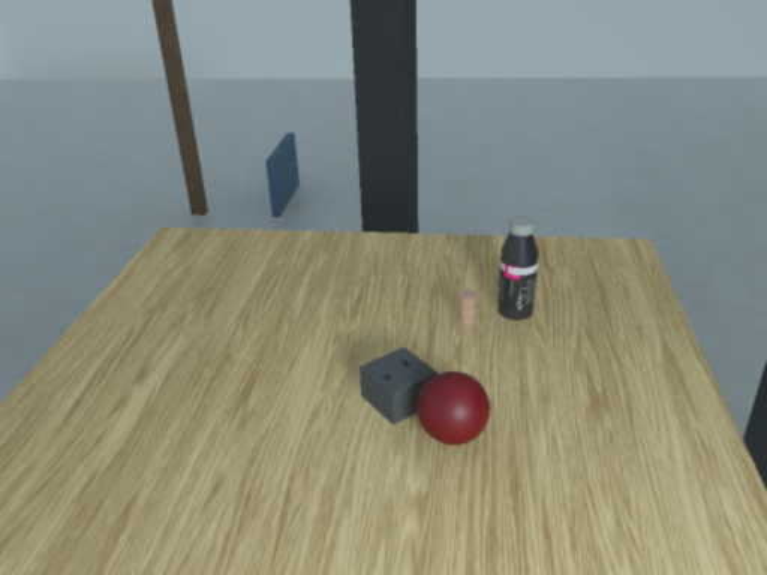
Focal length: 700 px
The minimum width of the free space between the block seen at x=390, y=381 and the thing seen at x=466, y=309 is 13 cm.
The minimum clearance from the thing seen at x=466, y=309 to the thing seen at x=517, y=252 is 3 cm.
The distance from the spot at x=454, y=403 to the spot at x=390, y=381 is 9 cm.
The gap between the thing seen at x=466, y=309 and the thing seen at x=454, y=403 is 17 cm.
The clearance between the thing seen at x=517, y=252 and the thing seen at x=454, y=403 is 20 cm.
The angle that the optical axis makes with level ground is 30°.
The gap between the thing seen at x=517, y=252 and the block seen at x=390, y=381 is 18 cm.
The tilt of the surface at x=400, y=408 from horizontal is 90°.
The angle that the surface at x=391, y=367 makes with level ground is 0°.
